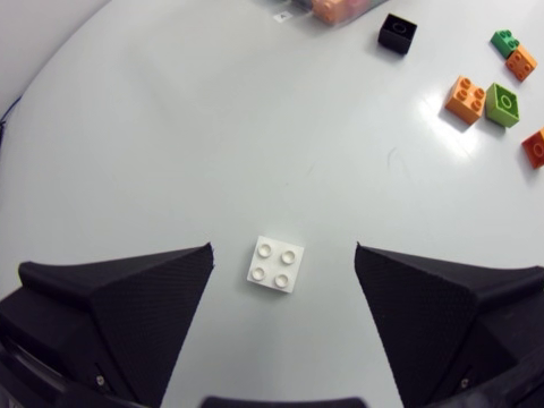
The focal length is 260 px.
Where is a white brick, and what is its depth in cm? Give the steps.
Location: (275, 264)
Endpoints: (268, 287), (281, 241)
Size in pixels = sqrt((281 - 268)^2 + (287 - 241)^2) = 48 px
True size ≈ 3.2 cm
Distance = focal length * true size / size in pixels = 260 * 3.2 / 48 = 17.3 cm
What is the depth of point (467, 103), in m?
0.170
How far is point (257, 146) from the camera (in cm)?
20.4
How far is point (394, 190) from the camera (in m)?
0.181
